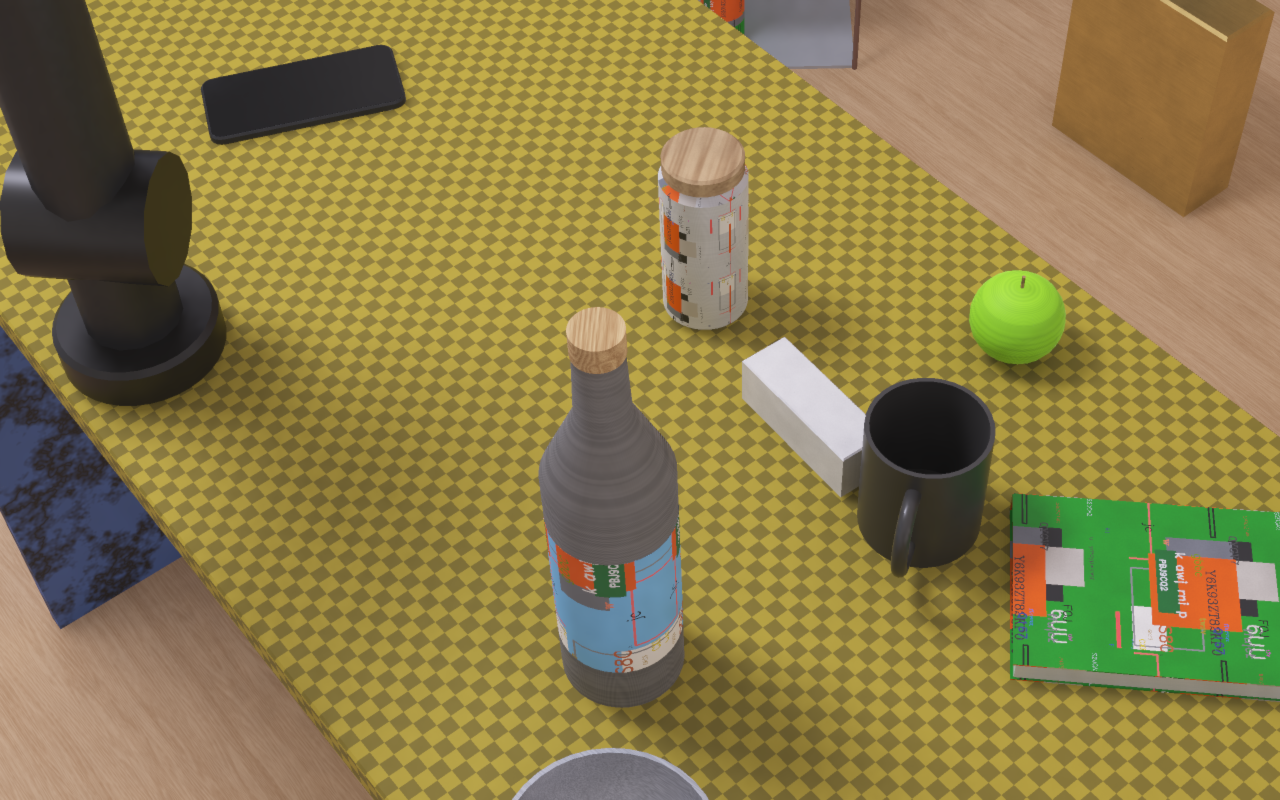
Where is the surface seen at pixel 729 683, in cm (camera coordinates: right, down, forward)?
(5.5, 17.4, 117.5)

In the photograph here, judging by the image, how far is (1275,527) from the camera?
3.977ft

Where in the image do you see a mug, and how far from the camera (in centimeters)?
(929,445), 125.0 centimeters

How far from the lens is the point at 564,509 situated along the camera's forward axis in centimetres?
102.8

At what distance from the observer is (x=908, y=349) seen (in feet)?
4.407

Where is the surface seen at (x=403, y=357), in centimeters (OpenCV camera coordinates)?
(-16.7, -3.0, 135.7)

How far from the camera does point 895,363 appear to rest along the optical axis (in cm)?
133.5

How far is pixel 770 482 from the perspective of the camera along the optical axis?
1.273m

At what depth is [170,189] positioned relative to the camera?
1265 mm

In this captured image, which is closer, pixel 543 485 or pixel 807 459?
pixel 543 485

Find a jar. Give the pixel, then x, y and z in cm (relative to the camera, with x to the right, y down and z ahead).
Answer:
[704, 227], at (4.3, -11.5, 127.7)

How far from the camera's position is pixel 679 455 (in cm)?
129.0

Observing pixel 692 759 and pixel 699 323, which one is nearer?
pixel 692 759

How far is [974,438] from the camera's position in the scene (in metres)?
1.215

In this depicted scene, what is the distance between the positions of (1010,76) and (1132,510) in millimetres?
1719

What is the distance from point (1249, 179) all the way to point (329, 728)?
1.904 m

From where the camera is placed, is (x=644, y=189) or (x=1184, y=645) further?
(x=644, y=189)

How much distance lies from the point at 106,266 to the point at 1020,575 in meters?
0.616

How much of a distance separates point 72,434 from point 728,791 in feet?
3.896
